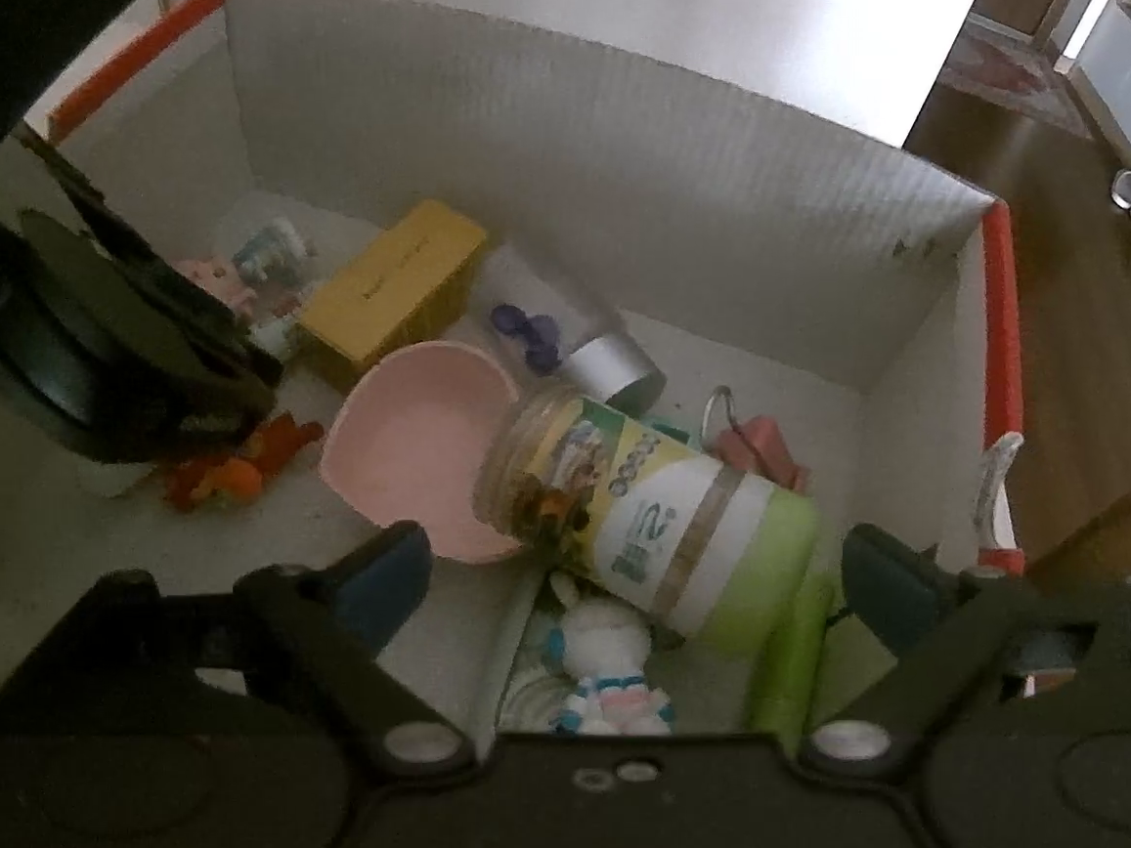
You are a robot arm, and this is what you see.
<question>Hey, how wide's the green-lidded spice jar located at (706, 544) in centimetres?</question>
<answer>4.2</answer>
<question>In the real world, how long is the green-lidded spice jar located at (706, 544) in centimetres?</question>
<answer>8.4</answer>
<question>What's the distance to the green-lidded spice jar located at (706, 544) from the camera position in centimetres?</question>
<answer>16.5</answer>
